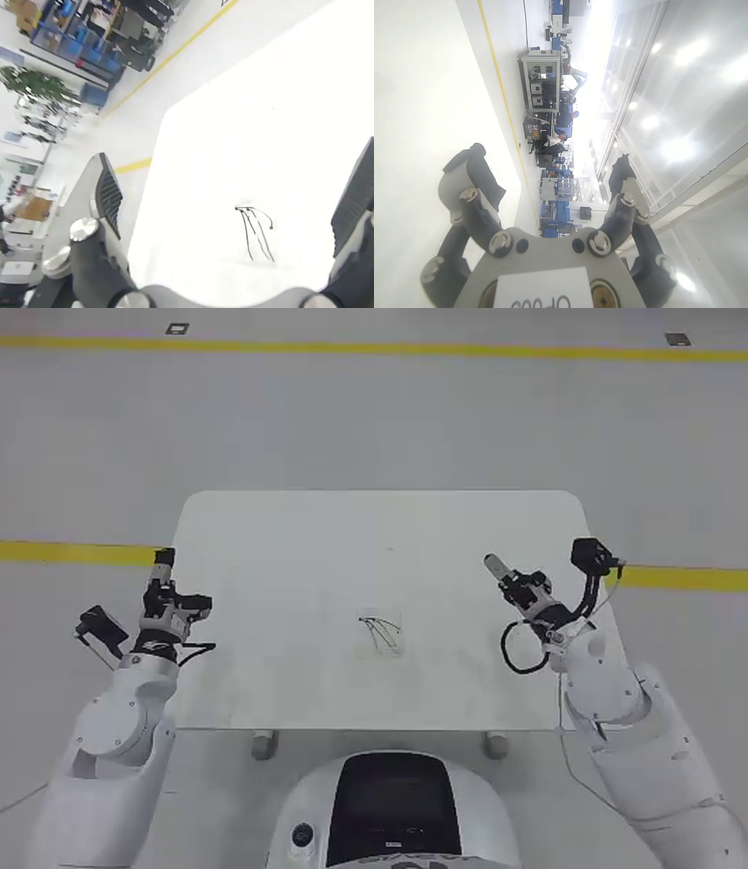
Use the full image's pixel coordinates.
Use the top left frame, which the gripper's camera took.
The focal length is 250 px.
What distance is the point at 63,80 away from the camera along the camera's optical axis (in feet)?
17.75

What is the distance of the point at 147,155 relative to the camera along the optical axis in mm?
2803

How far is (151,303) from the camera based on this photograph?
6.3cm

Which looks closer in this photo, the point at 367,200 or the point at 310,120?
the point at 367,200

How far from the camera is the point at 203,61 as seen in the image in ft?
8.17

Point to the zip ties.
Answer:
(255, 230)

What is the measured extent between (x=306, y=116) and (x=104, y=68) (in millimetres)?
5370

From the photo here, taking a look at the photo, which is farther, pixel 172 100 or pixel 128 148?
pixel 128 148

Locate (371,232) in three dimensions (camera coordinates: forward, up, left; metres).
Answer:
(0.067, -0.023, -0.054)

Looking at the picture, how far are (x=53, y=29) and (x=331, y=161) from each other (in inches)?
215.35

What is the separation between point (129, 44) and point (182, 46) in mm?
1199

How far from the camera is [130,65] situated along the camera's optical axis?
13.453ft

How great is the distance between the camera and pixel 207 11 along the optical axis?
2825 millimetres

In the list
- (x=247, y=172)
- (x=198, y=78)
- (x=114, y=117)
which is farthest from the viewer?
(x=114, y=117)

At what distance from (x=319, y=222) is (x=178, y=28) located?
12.371 feet

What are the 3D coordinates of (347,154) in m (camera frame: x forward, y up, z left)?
(0.302, -0.001, -0.214)

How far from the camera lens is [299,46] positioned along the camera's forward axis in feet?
1.44

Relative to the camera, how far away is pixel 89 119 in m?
6.00
